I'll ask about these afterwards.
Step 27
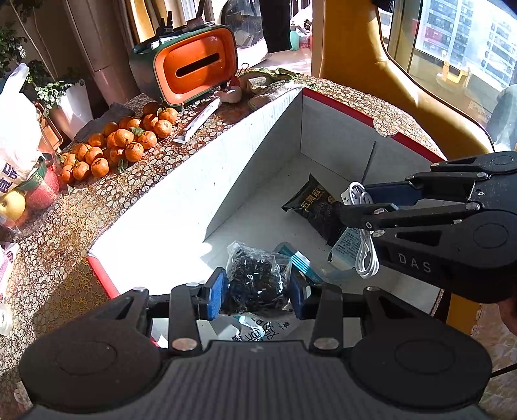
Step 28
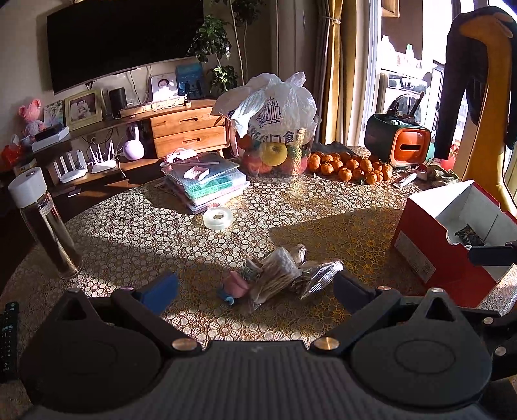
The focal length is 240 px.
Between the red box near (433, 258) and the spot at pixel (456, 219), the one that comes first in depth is the red box near (433, 258).
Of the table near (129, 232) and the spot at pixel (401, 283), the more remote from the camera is the table near (129, 232).
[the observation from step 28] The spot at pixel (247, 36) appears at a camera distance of 140.6cm.
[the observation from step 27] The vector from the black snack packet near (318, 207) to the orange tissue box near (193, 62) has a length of 35.9cm.
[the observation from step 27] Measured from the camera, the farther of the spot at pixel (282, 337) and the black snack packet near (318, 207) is the black snack packet near (318, 207).
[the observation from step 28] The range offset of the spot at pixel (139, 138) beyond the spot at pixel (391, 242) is 109.6cm.
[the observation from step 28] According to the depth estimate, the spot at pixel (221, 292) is 31.8cm from the camera.
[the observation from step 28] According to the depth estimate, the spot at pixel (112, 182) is 151.4cm from the camera.
